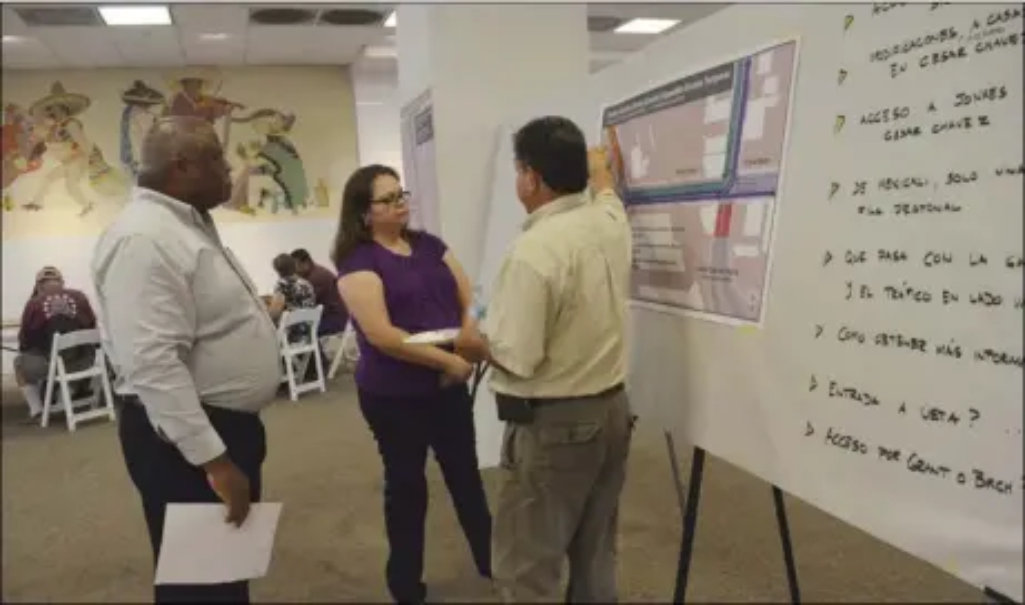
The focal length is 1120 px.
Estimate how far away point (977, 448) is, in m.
2.169
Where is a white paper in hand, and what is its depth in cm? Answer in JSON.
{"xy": [214, 546], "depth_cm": 269.6}
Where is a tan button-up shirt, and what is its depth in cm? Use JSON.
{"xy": [183, 321], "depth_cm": 252.9}
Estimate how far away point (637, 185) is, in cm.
314.8
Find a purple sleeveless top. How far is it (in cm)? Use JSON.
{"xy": [405, 310], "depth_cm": 330.4}
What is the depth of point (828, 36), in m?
2.466
